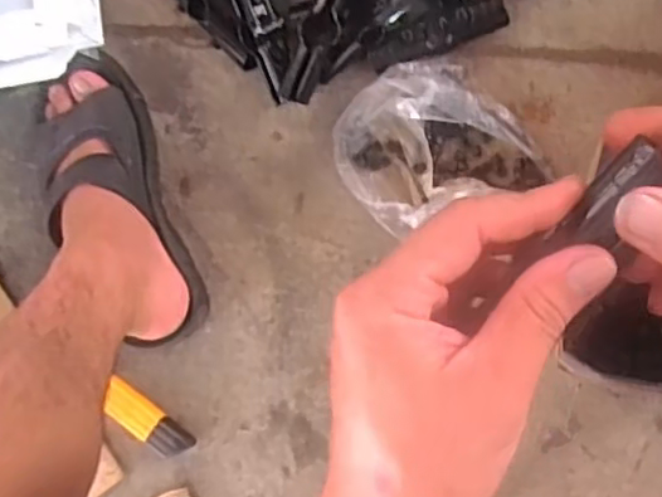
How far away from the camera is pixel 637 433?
2.084ft

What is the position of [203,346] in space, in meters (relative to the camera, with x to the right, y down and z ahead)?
(-0.116, 0.093, 0.755)

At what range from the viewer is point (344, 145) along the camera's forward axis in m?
0.708

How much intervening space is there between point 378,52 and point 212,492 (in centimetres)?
43.9

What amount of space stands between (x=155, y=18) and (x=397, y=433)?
644mm

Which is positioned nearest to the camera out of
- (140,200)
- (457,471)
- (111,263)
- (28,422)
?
(457,471)

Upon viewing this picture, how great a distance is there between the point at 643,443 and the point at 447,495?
0.456 meters

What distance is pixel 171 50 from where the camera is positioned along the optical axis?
30.75 inches

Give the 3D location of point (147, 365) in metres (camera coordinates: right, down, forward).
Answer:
(-0.167, 0.111, 0.761)

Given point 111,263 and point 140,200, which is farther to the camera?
point 140,200

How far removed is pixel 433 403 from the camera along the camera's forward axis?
0.817 ft

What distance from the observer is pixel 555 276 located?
26.3 centimetres

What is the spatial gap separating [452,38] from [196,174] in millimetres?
275

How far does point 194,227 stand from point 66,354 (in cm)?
24.7

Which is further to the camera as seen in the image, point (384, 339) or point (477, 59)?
point (477, 59)

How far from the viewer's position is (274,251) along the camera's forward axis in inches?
29.10

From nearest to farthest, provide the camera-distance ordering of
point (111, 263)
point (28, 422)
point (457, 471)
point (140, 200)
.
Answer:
point (457, 471)
point (28, 422)
point (111, 263)
point (140, 200)

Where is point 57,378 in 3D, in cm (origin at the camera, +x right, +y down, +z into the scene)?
(-16.6, 8.1, 51.1)

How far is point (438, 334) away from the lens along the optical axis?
10.54 inches

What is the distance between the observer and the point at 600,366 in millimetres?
623

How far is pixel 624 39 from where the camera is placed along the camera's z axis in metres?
0.653

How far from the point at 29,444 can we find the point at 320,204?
358 mm
